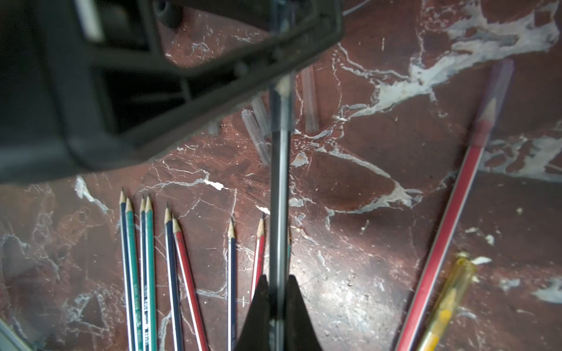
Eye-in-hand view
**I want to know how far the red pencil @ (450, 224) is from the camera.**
Approximately 12.0 centimetres

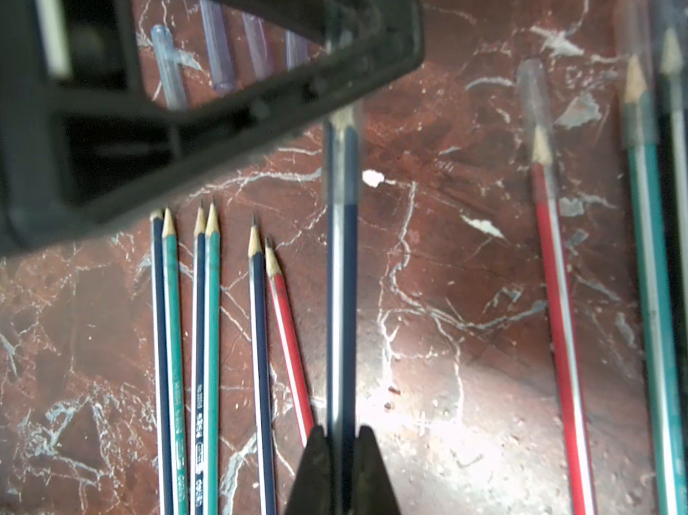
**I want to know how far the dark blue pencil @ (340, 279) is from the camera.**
Approximately 8.3 centimetres

